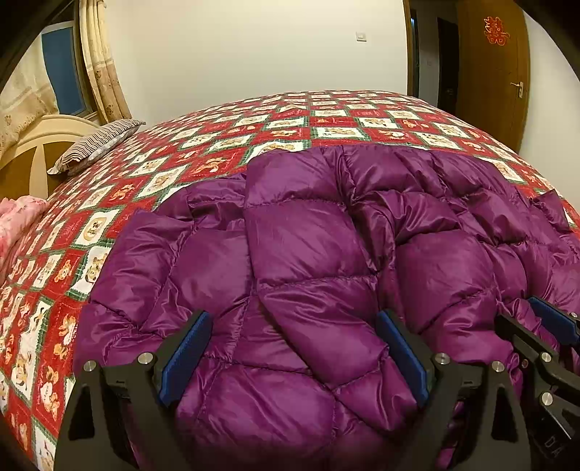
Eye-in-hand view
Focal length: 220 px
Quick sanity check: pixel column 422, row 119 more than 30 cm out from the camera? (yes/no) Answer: Yes
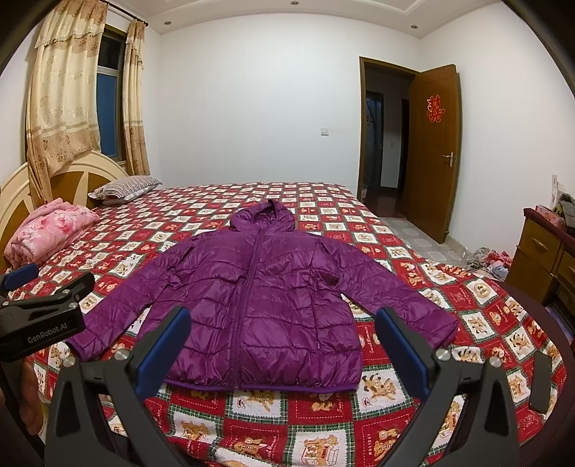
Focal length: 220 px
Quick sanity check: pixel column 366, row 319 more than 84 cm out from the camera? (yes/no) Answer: No
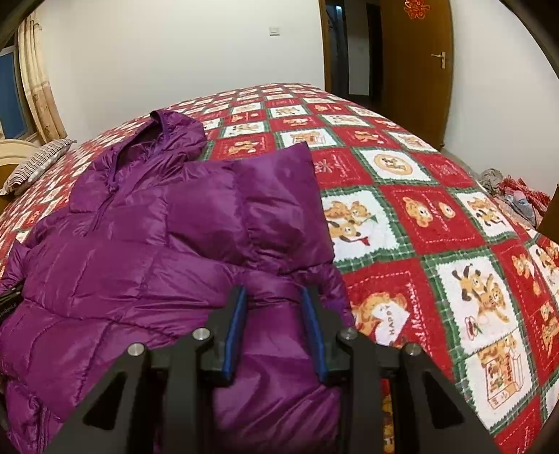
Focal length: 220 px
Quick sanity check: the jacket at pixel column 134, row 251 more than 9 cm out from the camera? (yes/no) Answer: Yes
